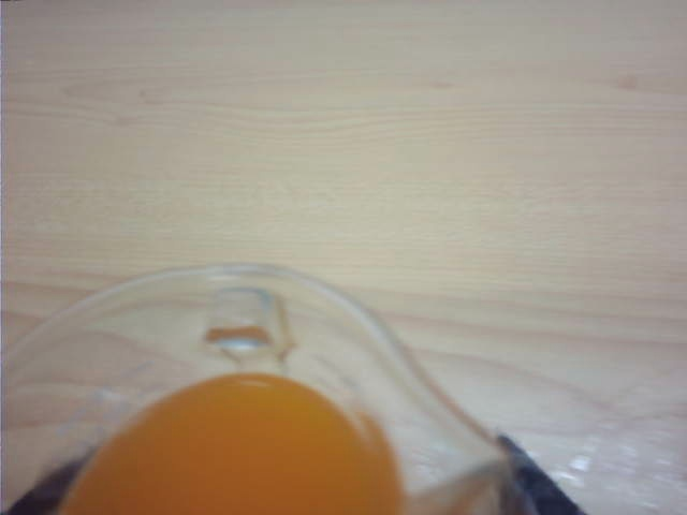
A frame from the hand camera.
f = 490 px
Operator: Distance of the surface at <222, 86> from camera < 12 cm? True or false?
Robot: False.
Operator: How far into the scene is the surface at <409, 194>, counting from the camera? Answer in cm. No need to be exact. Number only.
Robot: 19
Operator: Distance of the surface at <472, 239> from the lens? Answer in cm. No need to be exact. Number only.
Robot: 17
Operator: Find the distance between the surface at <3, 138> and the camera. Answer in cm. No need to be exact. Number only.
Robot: 25
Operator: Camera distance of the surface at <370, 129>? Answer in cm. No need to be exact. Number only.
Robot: 23
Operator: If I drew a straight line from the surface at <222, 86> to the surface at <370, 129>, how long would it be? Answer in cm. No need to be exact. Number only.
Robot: 10
